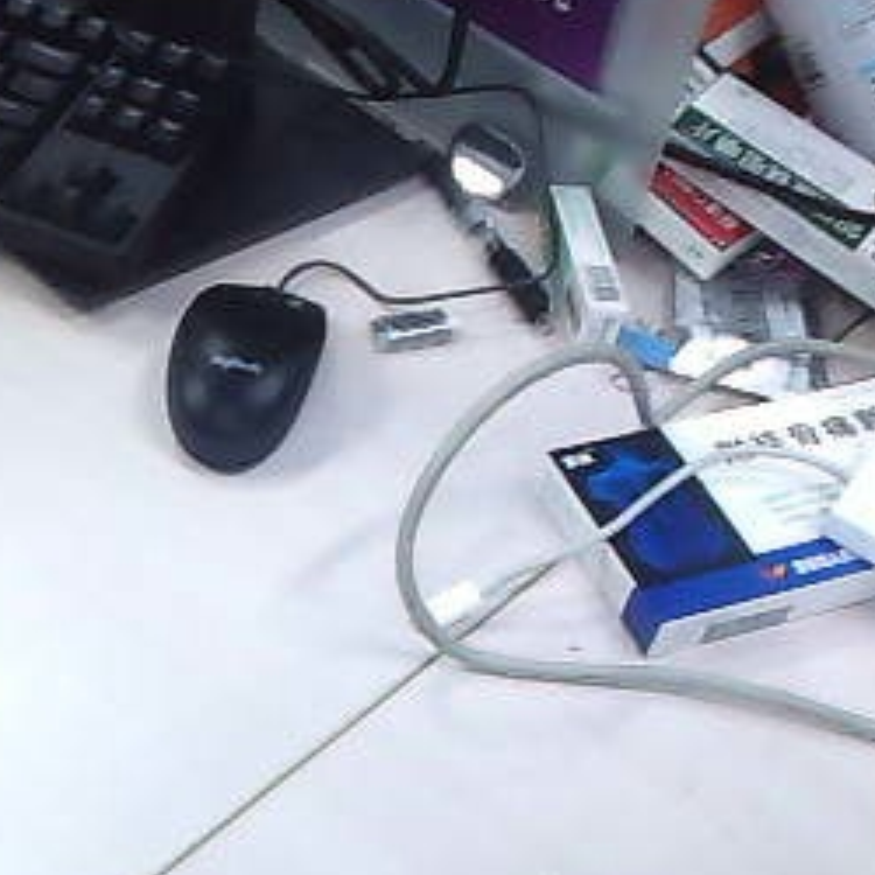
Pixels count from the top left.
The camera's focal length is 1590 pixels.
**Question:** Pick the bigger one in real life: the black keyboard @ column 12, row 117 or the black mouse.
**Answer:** The black keyboard.

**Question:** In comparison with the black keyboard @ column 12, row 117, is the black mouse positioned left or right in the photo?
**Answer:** Right.

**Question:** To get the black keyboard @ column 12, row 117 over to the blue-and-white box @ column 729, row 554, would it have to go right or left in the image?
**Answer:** Right.

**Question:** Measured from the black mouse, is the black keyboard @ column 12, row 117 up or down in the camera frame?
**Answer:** Up.

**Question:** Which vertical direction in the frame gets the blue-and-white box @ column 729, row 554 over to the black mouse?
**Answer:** Up.

